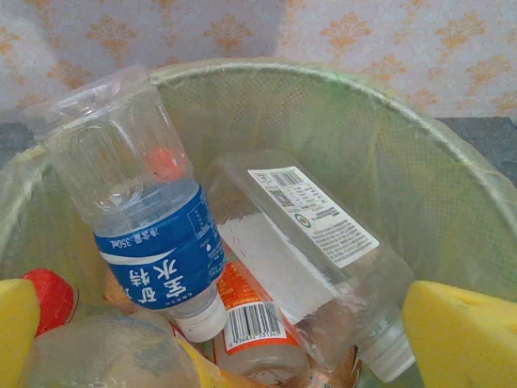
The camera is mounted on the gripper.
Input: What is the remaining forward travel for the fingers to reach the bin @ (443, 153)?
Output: Around 123 millimetres forward.
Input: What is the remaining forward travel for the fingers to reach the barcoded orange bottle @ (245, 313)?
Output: Around 94 millimetres forward.
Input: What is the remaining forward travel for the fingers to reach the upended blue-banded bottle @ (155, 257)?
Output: Around 70 millimetres forward.
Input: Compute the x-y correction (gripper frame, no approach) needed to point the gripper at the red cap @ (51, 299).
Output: The sideways and vertical offset from the gripper's axis to the red cap @ (51, 299) is 75 millimetres left and 54 millimetres down.
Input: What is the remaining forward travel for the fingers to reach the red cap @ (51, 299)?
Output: Around 50 millimetres forward.
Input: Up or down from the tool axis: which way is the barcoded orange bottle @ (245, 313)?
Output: In gripper coordinates, the vertical direction toward the barcoded orange bottle @ (245, 313) is down.
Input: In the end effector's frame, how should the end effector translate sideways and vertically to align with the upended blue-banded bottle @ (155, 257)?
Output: Move the gripper 32 millimetres left and 48 millimetres down.
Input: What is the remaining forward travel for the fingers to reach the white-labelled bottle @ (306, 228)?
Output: Around 115 millimetres forward.
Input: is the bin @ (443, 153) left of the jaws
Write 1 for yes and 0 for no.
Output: 0
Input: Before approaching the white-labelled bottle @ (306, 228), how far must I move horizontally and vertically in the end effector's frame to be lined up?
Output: Aligning the claw with the white-labelled bottle @ (306, 228) in the end effector's frame takes 53 millimetres right and 64 millimetres down.
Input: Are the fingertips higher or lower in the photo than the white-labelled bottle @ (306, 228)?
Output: In the photo, the fingertips appear lower than the white-labelled bottle @ (306, 228).
